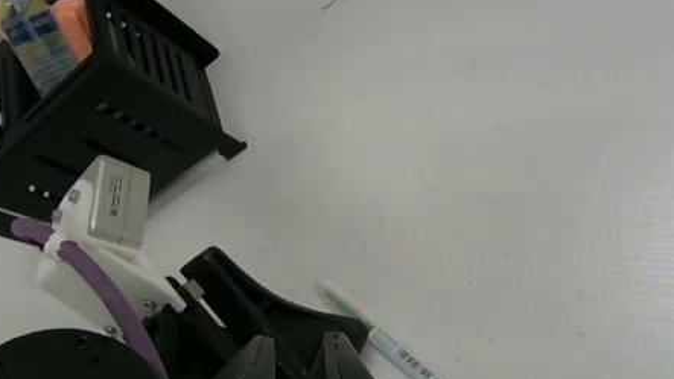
[request] Exercise: find the lateral displacement from the fingertips to the black container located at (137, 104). Use mm. Digits only. Use signs: + is right.
[reply] -112
[request] Determine the axial distance between the fingertips and the black container. Use mm. Digits only.
[reply] 250
